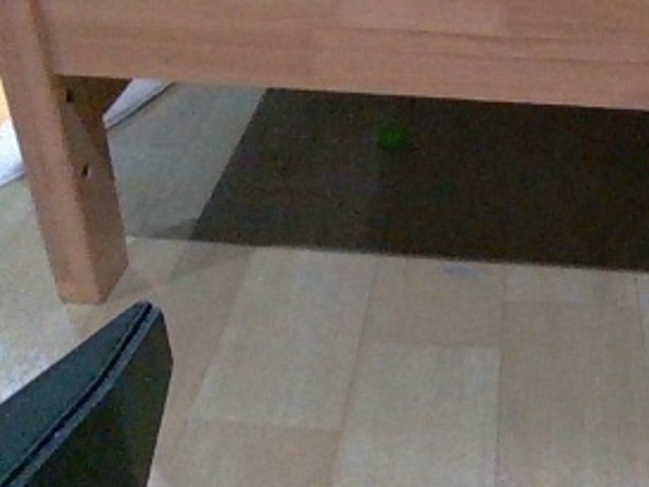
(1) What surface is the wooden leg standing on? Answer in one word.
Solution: floor
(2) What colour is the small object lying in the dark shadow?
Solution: green
(3) What depth would a depth sensor at the camera report for pixel x=143, y=390? Answer in millimetres. Just the number.
Solution: 100
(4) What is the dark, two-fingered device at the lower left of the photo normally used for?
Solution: gripping and picking up objects
(5) What's the depth to pixel x=79, y=22? Answer in millimetres. Just the number.
Solution: 751
(6) Could you estimate how far the wooden floor @ x=483, y=466 is from the camera? Answer in millimetres. Just the number.
Solution: 739
(7) Is it pixel x=488, y=24 or pixel x=167, y=348 that's closer to the camera?
Solution: pixel x=167, y=348
